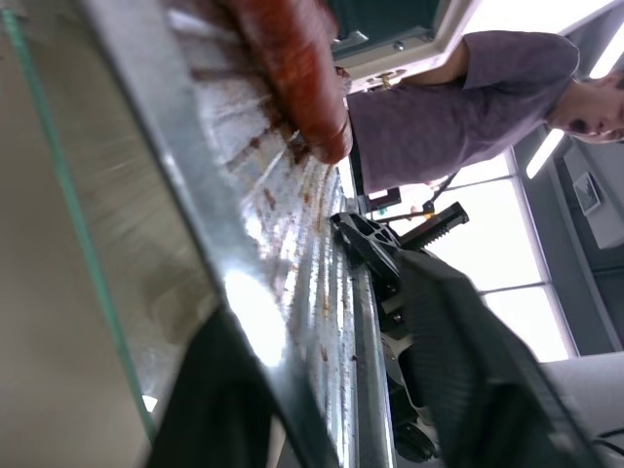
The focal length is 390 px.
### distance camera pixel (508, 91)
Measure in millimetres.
about 940mm

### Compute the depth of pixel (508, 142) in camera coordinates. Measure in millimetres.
about 981mm

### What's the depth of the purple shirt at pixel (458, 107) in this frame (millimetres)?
about 939mm

